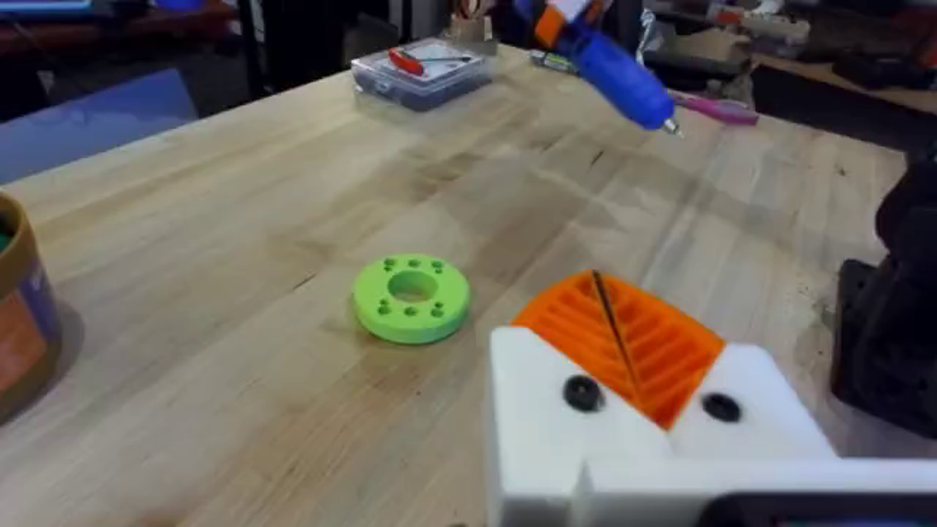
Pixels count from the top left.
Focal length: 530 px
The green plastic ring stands 20mm high.
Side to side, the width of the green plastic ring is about 84mm.
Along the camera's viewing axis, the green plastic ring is 423mm out.
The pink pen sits 807mm from the camera.
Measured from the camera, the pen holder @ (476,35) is 925mm away.
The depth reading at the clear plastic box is 730mm.
